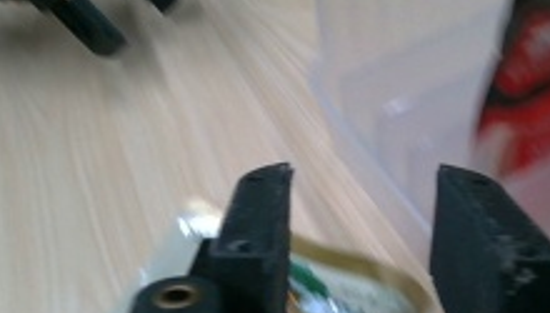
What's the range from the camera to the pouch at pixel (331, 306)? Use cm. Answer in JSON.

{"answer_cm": 20.2}

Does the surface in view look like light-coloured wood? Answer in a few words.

Yes, it does.

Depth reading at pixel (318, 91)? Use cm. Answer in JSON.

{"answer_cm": 24.1}

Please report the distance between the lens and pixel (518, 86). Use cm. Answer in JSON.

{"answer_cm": 15.4}

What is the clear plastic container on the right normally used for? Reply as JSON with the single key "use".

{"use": "holding or storing items"}

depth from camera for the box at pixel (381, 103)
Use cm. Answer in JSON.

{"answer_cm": 25.3}

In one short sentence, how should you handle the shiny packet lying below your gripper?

Grip it gently by an edge so you don't crush or tear it.

